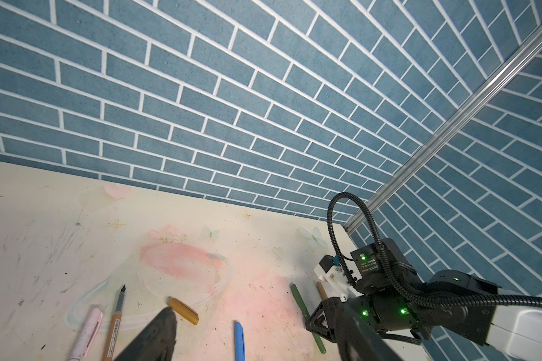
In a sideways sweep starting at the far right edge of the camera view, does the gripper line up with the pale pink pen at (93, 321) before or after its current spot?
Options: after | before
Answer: after
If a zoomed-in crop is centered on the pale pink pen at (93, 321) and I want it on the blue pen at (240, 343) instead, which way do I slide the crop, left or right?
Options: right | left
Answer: right
